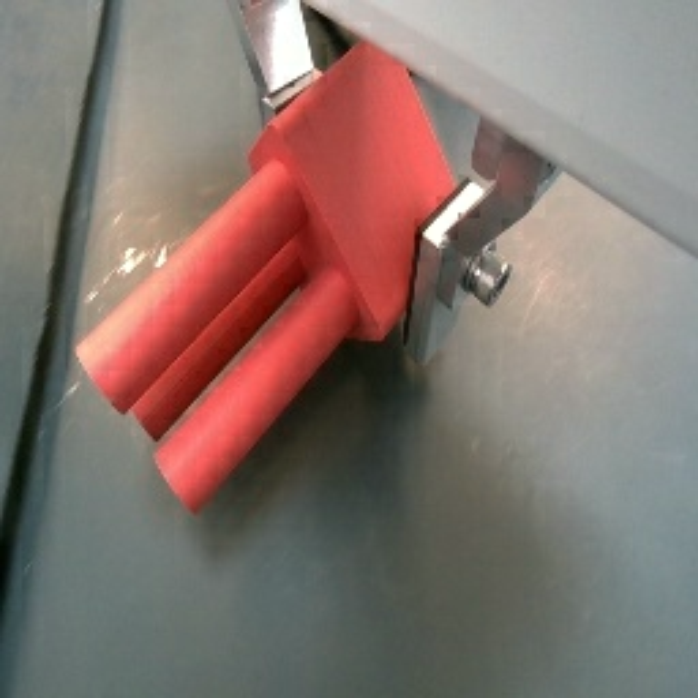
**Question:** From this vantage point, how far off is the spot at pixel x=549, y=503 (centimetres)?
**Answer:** approximately 12.6 centimetres

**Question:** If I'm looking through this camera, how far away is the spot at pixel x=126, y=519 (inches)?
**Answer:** approximately 5.2 inches

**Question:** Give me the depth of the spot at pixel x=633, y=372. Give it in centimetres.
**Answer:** approximately 14.3 centimetres

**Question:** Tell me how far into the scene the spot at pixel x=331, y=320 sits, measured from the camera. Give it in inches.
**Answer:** approximately 5.0 inches

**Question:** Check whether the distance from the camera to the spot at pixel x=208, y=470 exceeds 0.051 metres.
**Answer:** yes

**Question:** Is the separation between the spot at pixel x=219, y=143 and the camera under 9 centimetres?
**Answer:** no

